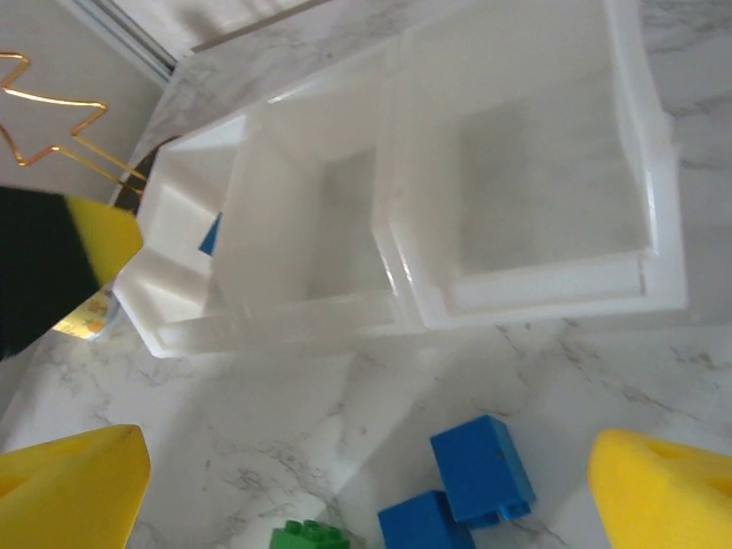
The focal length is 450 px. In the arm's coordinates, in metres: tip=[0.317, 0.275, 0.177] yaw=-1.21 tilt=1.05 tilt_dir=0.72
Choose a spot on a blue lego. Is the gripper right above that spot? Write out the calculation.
Blue lego: pixel (486, 483)
Going straight down, the gripper lands at: (539, 497)
Error right in the image: about -0.017 m
Error up in the image: about 0.005 m
Image right, in the arm's axes = (cos(yaw), sin(yaw)) = (cos(-1.21), sin(-1.21)) = (0.353, -0.936)
Image up, in the arm's axes = (-sin(yaw), cos(yaw)) = (0.936, 0.353)
Move = error right * image right + error up * image up = -0.017 * (0.353, -0.936) + 0.005 * (0.936, 0.353) = (-0.001, 0.018) m
Goal = tip + move = (0.317, 0.275) + (-0.001, 0.018) = (0.316, 0.293) m
Length of the move = sqrt((-0.001)^2 + 0.018^2) = 0.018 m
Lined up (within 0.02 m)? 0.018 < 0.02, so yes
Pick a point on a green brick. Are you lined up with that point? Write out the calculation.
Green brick: pixel (301, 531)
Going straight down, the gripper lands at: (539, 497)
Error right in the image: about -0.125 m
Error up in the image: about -0.015 m
Image right, in the arm's axes = (cos(yaw), sin(yaw)) = (cos(-1.21), sin(-1.21)) = (0.353, -0.936)
Image up, in the arm's axes = (-sin(yaw), cos(yaw)) = (0.936, 0.353)
Move = error right * image right + error up * image up = -0.125 * (0.353, -0.936) + (-0.015) * (0.936, 0.353) = (-0.058, 0.112) m
Goal = tip + move = (0.317, 0.275) + (-0.058, 0.112) = (0.259, 0.387) m
Length of the move = sqrt((-0.058)^2 + 0.112^2) = 0.126 m
Lined up (within 0.02 m)? 0.126 >= 0.02, so no
